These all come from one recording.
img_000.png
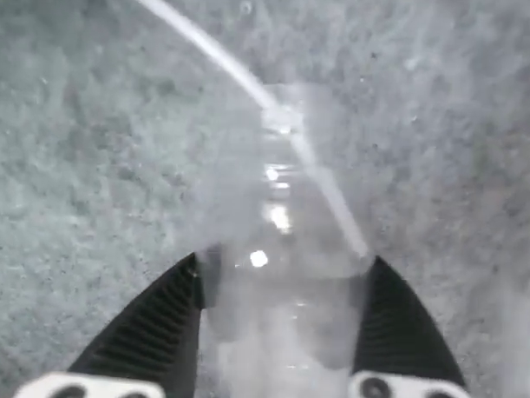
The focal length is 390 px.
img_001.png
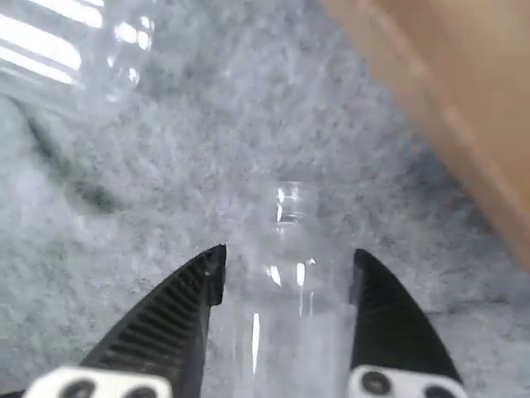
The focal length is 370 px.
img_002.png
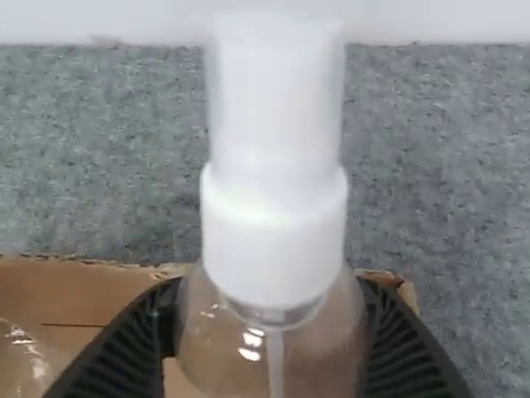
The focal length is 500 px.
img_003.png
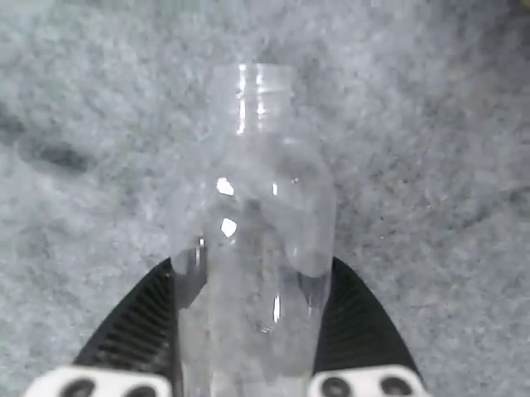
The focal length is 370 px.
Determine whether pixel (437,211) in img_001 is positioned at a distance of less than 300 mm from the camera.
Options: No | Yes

Yes

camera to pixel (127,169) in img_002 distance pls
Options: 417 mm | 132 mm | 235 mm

235 mm

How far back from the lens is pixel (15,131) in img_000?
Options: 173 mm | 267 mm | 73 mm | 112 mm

112 mm

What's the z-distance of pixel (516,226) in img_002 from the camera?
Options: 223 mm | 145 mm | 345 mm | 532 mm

223 mm

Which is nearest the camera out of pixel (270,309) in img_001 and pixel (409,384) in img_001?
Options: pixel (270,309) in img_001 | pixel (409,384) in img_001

pixel (409,384) in img_001

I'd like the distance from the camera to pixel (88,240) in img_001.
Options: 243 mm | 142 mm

142 mm

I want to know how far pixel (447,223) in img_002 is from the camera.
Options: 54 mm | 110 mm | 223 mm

223 mm

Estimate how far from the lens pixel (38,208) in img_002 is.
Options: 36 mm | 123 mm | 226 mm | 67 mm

226 mm

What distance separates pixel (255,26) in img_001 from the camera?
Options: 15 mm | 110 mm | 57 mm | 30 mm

110 mm

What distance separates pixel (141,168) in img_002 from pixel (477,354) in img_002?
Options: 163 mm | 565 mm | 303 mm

163 mm

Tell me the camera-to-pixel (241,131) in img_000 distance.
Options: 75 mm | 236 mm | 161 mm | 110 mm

110 mm

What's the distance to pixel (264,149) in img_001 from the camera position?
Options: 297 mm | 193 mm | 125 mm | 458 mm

125 mm

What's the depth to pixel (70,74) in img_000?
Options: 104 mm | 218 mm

104 mm

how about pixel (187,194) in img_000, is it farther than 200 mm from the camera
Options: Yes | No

No

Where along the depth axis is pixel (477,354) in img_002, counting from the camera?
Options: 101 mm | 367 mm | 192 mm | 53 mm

192 mm

